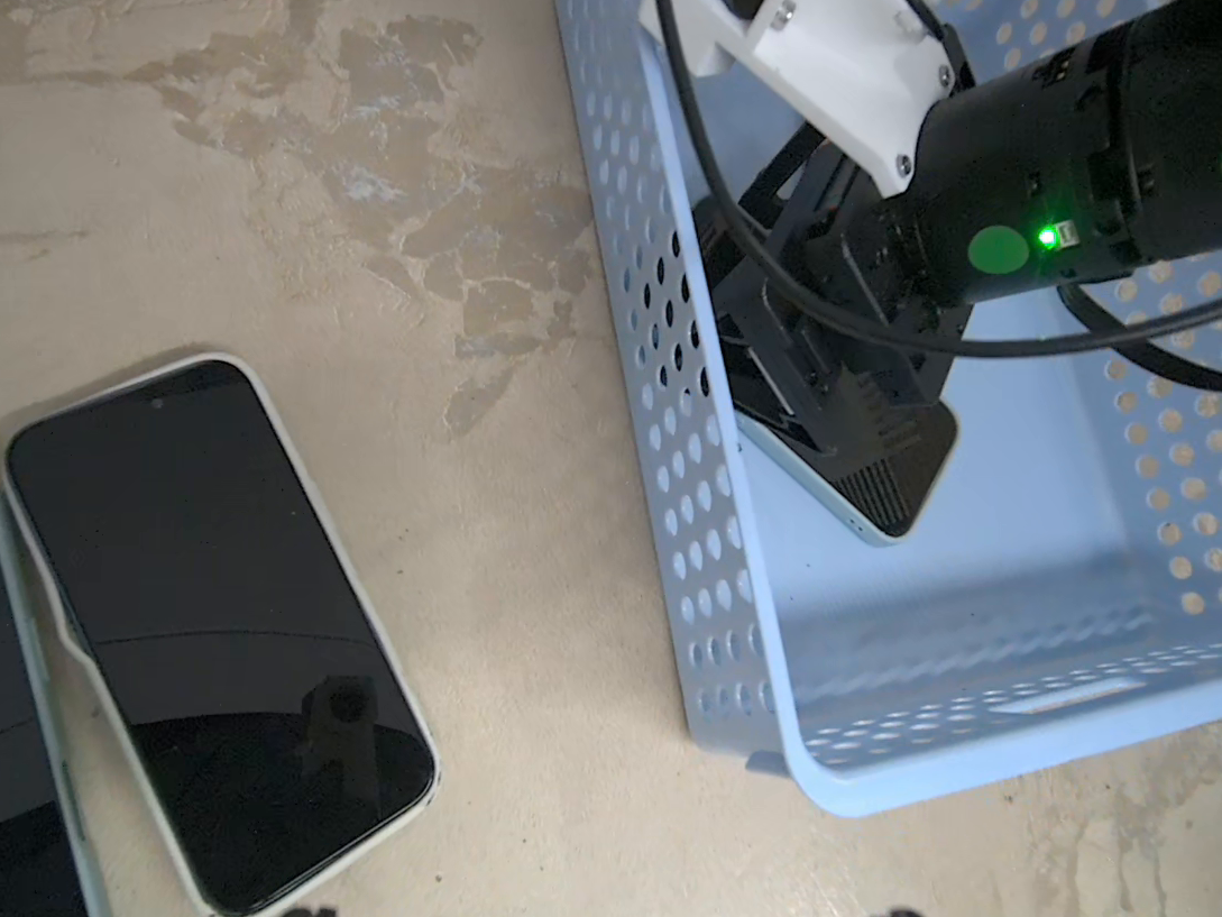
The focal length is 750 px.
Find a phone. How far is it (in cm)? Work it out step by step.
Location: (220, 626)
Edge pixels: (105, 393), (335, 867)
Span in the image = √((335 − 105)² + (867 − 393)²) = 527 px
Real span ≈ 14.6 cm
Distance from the camera = focal length × real span ÷ span in the image = 750 × 14.6 ÷ 527 = 20.8 cm
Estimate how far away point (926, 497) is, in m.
0.308
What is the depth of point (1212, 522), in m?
0.310
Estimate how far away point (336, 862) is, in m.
0.212
